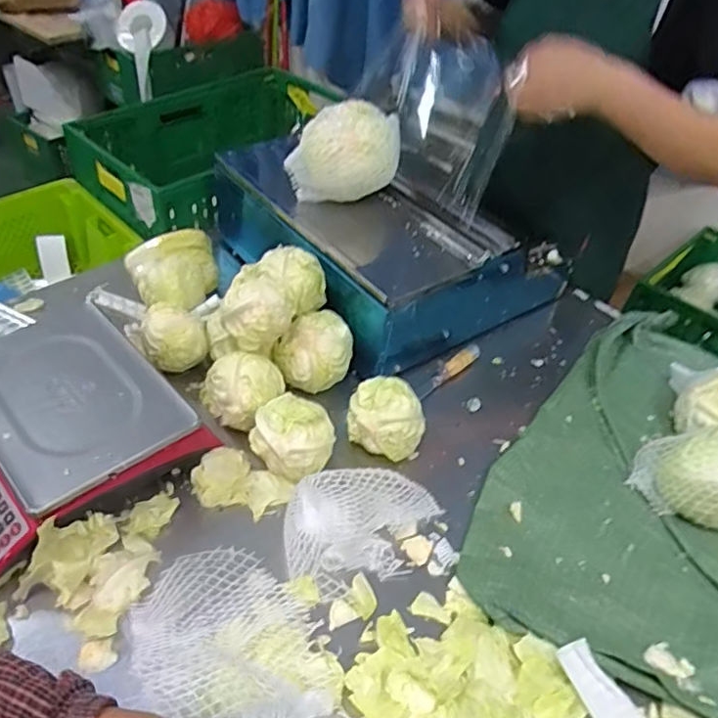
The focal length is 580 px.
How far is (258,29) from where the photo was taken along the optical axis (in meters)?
2.160

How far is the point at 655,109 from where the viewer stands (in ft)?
2.896

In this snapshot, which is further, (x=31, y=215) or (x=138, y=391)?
(x=31, y=215)

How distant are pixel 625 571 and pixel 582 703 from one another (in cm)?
18.6

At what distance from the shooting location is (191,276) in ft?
2.871

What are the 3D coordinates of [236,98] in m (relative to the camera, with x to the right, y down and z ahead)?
(-0.289, -0.574, 1.378)

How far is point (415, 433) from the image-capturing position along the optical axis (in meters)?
0.744

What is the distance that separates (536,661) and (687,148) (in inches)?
28.36

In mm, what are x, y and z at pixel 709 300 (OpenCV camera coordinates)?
(876, -127, 1631)

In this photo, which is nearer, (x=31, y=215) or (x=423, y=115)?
(x=423, y=115)

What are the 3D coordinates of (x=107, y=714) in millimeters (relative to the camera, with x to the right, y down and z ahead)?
(-168, 238, 340)

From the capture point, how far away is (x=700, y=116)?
0.867 m

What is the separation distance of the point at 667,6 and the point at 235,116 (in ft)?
2.900

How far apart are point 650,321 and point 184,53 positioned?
1.723 metres

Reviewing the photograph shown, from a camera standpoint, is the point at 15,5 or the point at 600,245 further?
the point at 15,5

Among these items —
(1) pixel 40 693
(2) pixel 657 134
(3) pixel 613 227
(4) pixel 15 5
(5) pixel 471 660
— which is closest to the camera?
(1) pixel 40 693

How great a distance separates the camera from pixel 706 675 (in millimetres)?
602

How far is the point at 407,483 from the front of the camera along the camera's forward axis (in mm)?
708

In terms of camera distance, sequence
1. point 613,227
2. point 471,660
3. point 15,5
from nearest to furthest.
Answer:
point 471,660
point 613,227
point 15,5

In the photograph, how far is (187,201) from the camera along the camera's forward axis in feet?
3.482

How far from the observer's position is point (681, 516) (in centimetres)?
75.8

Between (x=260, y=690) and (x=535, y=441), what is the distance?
19.82 inches

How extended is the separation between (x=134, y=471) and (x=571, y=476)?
1.855 ft
